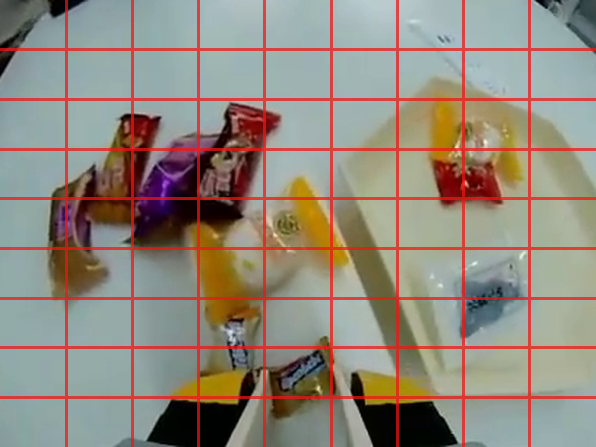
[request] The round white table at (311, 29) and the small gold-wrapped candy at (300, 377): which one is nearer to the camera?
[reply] Closer: the small gold-wrapped candy
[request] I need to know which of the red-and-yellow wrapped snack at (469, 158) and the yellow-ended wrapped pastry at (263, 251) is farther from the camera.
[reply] The red-and-yellow wrapped snack is farther.
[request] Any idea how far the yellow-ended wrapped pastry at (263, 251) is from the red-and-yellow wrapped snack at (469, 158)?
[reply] Roughly 5.6 inches in a straight line.
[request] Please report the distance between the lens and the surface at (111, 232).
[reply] It's about 6.5 inches away.
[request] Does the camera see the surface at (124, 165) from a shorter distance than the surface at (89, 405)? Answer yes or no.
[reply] no
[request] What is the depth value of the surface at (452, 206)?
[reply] It's roughly 6.7 inches from the lens.
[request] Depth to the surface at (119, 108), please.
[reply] 8.4 inches, roughly.
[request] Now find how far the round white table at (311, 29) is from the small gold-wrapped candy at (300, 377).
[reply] I get 11.6 inches.
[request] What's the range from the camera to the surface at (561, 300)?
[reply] I'd estimate 5.6 inches.
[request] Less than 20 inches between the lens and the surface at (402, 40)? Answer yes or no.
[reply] yes
